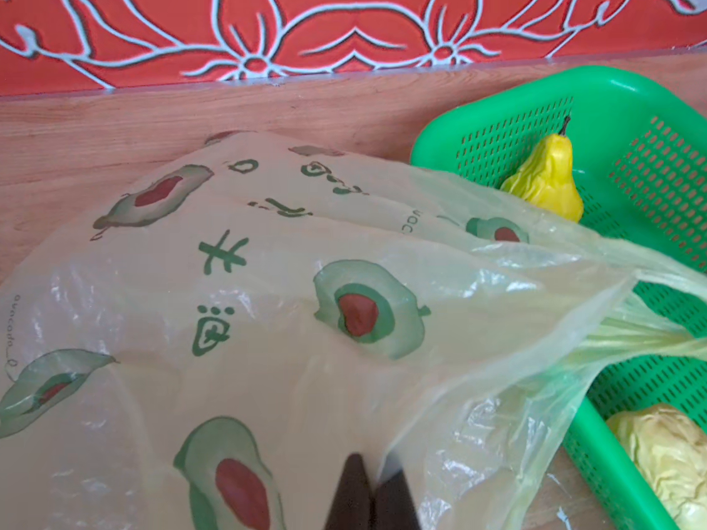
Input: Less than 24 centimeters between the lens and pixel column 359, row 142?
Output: no
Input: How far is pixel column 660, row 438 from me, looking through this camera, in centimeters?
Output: 24
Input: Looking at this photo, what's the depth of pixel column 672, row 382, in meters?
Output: 0.32
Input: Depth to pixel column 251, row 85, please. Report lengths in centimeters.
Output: 46
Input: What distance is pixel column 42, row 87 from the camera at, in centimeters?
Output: 44
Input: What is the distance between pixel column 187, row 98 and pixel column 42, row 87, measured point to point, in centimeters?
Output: 15
